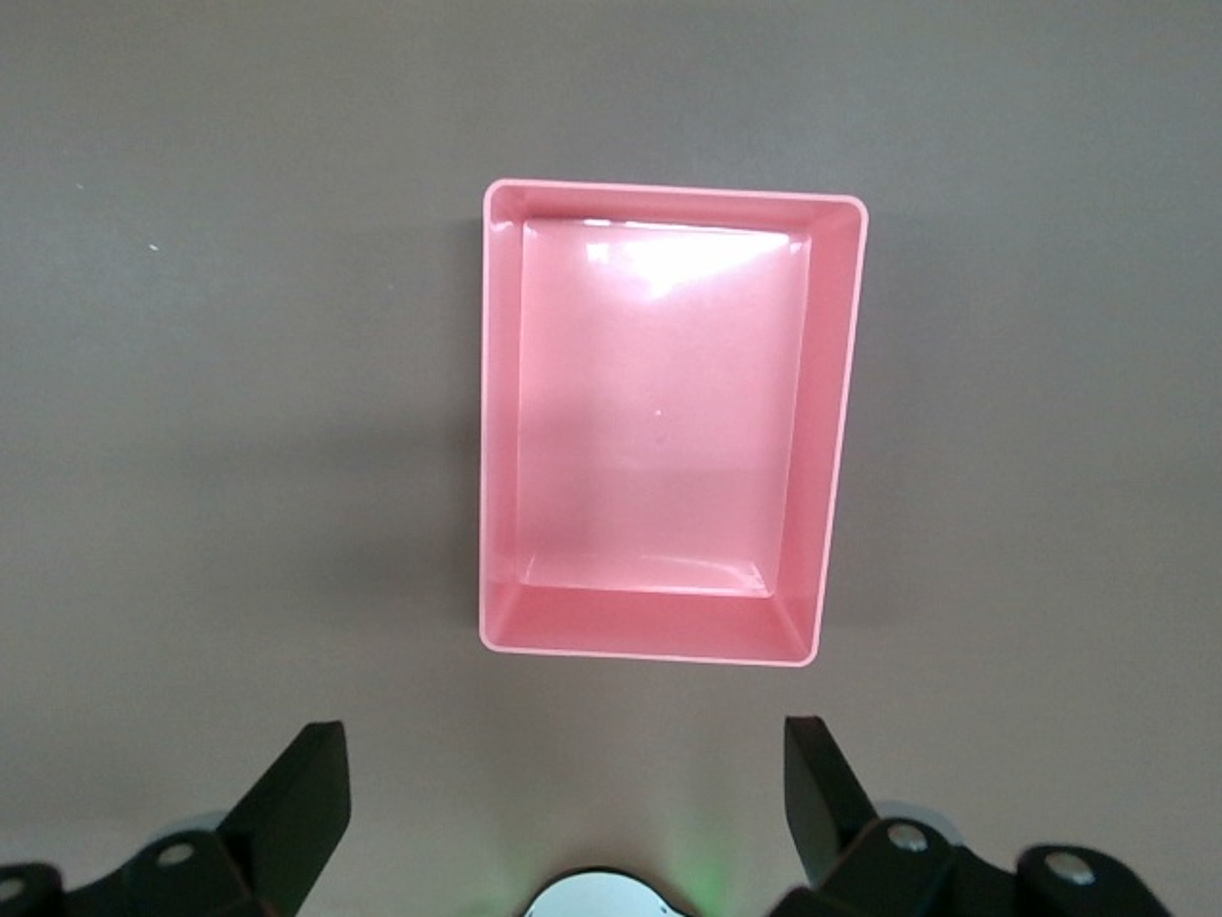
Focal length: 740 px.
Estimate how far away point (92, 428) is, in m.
0.603
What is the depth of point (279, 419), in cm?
59.7
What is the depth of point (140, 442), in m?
0.604
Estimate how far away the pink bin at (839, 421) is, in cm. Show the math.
Physical size ≈ 32.5 cm
Edge pixels: (653, 658), (676, 188)
Size in pixels = sqrt((676 - 653)^2 + (658 - 188)^2) = 471 px
Distance = focal length * physical size / size in pixels = 740 * 32.5 / 471 = 51.1 cm
